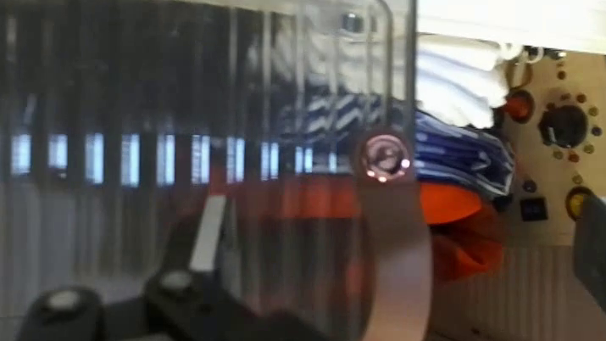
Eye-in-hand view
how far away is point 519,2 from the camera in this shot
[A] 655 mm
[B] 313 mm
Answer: B
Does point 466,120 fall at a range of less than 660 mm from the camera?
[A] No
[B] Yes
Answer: B
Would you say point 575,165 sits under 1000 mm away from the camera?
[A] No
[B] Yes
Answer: B
